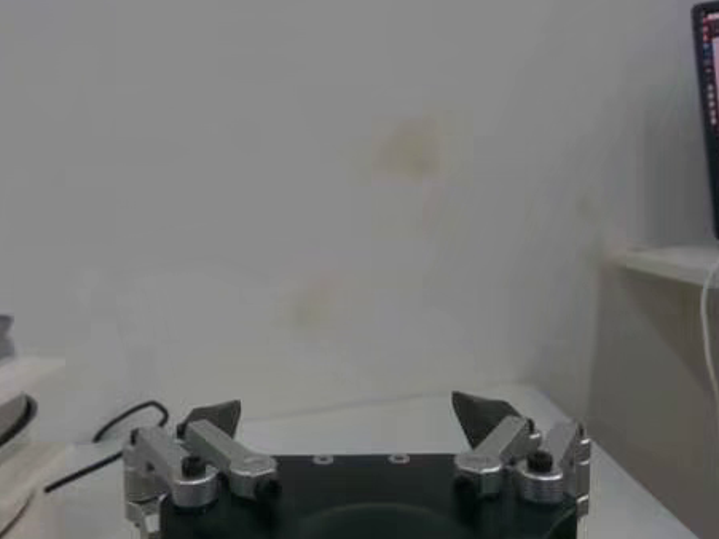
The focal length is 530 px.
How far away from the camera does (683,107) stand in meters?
0.676

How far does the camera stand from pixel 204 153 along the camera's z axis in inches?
25.46

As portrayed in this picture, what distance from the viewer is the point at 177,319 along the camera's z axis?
2.204 ft

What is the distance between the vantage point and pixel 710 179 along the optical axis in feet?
2.018

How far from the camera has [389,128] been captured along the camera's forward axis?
0.655m

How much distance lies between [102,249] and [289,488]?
1.980ft

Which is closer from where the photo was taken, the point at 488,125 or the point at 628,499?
the point at 628,499

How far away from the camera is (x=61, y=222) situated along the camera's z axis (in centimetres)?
65.0

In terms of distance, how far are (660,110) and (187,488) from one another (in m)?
0.726

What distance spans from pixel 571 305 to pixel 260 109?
0.468 metres

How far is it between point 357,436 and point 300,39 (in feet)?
1.562

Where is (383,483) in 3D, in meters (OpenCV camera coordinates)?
(0.007, 0.061, 0.149)

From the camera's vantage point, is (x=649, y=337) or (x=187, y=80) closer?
(x=187, y=80)

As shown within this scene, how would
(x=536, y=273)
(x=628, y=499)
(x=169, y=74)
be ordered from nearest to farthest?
(x=628, y=499), (x=169, y=74), (x=536, y=273)

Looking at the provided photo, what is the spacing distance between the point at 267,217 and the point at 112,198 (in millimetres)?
198

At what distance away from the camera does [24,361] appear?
34.3 cm

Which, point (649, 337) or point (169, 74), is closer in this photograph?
point (169, 74)

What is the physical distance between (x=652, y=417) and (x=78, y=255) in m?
0.790

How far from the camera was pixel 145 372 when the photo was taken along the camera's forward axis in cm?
67.8

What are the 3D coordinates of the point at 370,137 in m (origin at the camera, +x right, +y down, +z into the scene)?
(0.012, -0.162, 0.656)

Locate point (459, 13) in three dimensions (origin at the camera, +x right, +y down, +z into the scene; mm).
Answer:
(118, -305, 642)

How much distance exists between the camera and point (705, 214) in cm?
69.5

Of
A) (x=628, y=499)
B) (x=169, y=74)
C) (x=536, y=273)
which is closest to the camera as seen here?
(x=628, y=499)
